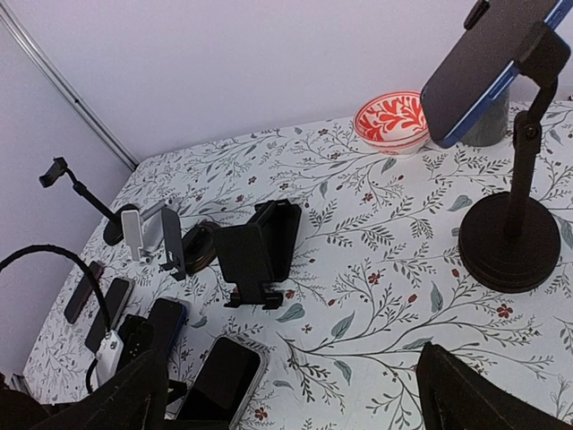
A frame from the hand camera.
Give the 3D coordinates of the black mount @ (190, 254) relative to the camera origin, in centimeters, with the axis convention x right, y down, z forward. (-14.8, 6.2, 44.3)
